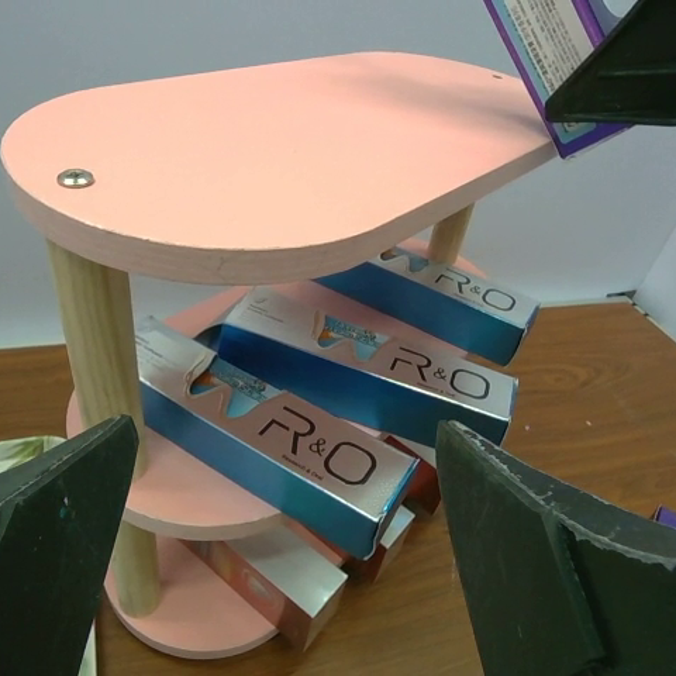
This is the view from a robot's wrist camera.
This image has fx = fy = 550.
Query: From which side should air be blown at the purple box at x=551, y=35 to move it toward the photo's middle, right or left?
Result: right
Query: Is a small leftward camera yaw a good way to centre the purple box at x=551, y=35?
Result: no
